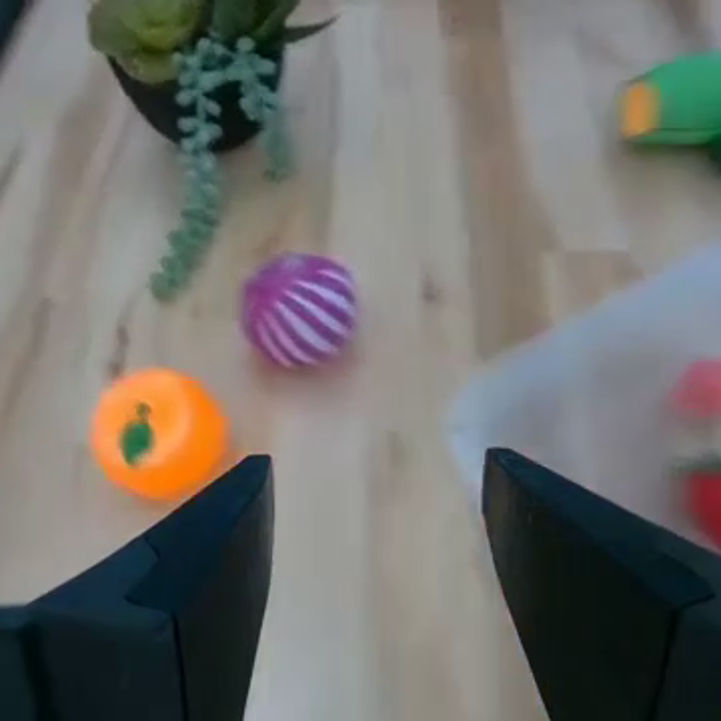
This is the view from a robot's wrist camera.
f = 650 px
> Which is closer to the end-of-arm tool, the small pink-red bumpy toy fruit at column 705, row 397 or the striped ball?
A: the small pink-red bumpy toy fruit
B: the striped ball
B
> How far ahead along the tool axis is the green leaf at column 297, row 33 from the TCP?
A: 60 cm
B: 251 cm
C: 123 cm
D: 29 cm
D
> To get my fingers lined up with the toy orange, which way and how far do I move sideways?
A: 7 cm left
B: 7 cm right
A
